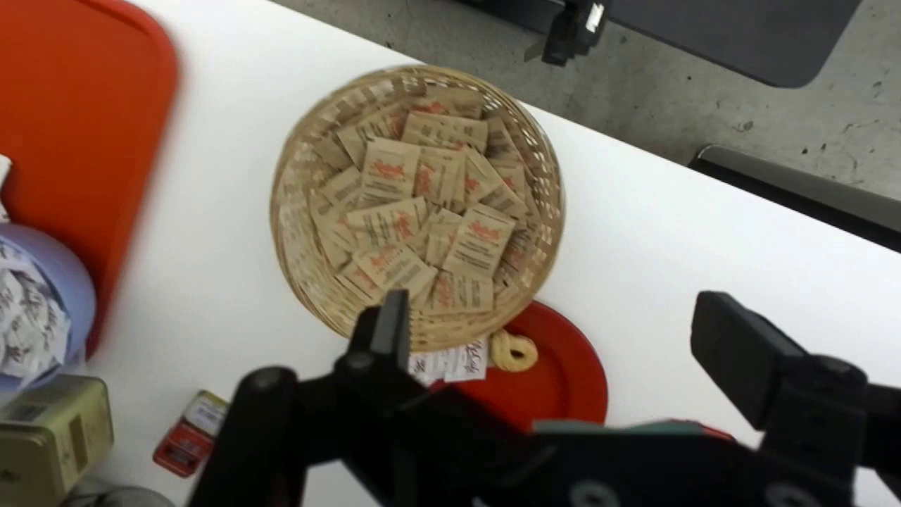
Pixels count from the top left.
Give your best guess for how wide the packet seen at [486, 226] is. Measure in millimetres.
~41 mm

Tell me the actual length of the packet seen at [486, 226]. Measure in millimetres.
~61 mm

